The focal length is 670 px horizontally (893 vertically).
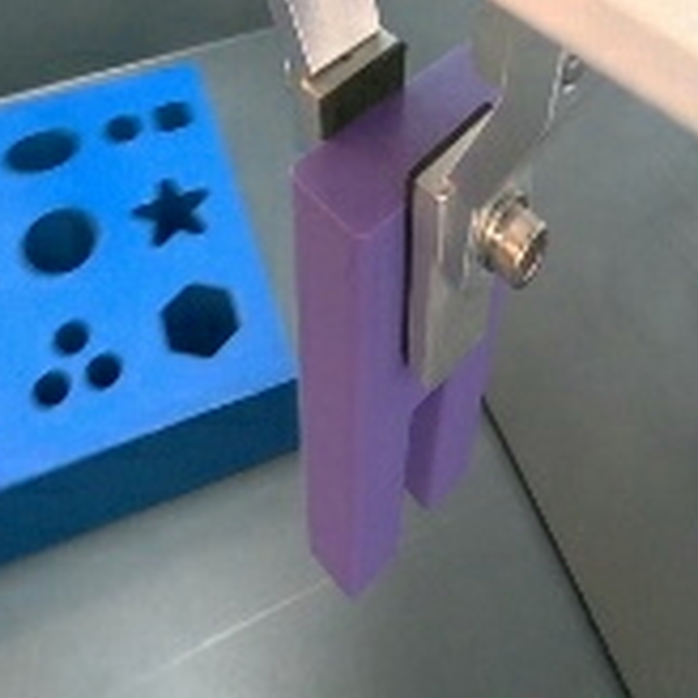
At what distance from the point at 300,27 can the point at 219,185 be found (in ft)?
0.996

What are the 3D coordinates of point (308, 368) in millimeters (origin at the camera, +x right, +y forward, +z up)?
(-9, 156, -4)

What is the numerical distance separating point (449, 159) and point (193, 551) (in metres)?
0.273

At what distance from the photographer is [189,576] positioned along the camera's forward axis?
1.138 feet

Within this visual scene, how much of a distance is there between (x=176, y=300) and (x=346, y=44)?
263 mm

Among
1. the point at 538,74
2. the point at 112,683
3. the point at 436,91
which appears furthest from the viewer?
the point at 112,683

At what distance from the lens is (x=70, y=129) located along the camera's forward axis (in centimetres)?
44.4

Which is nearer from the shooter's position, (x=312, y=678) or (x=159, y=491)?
(x=312, y=678)

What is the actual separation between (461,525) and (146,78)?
314mm

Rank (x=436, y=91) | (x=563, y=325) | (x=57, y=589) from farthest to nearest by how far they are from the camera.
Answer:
(x=563, y=325)
(x=57, y=589)
(x=436, y=91)

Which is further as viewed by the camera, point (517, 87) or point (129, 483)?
point (129, 483)

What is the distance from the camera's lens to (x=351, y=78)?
135 millimetres

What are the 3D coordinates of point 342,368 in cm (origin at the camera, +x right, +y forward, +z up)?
(-0.1, 14.6, -0.3)

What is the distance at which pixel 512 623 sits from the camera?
338 mm

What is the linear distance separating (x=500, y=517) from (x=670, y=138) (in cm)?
17.5

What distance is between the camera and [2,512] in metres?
0.322

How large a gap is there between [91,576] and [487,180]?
0.989 feet

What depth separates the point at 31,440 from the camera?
1.071 ft

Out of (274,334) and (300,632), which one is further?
(274,334)

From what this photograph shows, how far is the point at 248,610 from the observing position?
338mm

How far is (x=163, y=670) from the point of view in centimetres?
32.1

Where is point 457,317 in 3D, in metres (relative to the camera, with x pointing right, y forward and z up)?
(0.023, 0.143, 0.005)

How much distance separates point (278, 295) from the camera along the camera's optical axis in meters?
0.446
